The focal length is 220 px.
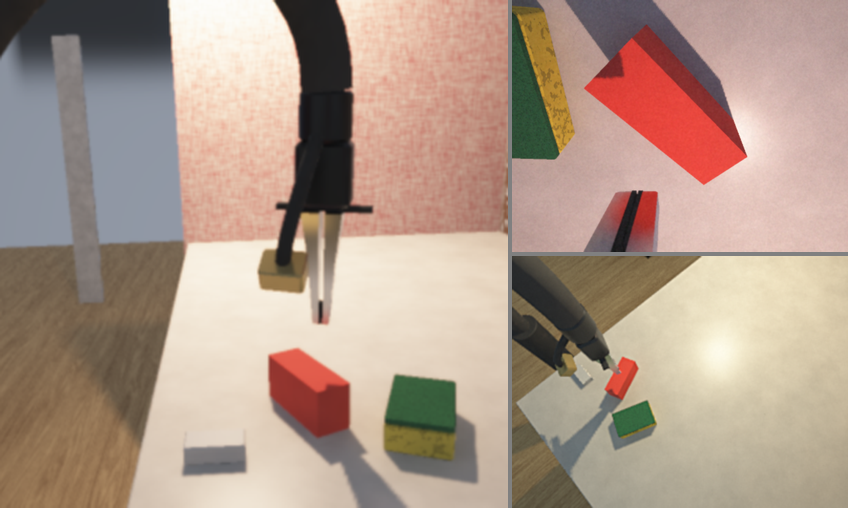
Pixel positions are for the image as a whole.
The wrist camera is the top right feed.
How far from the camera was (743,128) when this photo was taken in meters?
0.19

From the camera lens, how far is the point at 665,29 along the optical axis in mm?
149

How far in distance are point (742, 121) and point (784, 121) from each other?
0.04 metres

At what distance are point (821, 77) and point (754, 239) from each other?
215mm

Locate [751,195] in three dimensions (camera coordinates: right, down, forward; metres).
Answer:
(0.078, 0.076, 0.233)

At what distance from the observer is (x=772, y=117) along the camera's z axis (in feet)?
0.60

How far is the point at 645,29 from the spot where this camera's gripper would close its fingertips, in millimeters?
98

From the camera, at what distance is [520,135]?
0.511ft

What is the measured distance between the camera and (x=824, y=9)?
0.456ft

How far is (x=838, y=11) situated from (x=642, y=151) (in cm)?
18.2

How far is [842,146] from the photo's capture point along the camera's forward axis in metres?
0.20

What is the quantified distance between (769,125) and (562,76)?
0.17 meters

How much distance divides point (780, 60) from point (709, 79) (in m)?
0.05

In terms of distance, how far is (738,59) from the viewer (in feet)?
0.52

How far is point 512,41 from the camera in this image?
0.407 feet

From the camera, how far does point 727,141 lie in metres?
0.14

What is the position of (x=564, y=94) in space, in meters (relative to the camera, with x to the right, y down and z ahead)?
(-0.085, -0.024, 0.173)

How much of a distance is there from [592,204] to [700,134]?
0.17 metres

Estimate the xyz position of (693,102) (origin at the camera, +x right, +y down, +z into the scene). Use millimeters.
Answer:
(8, -13, 124)
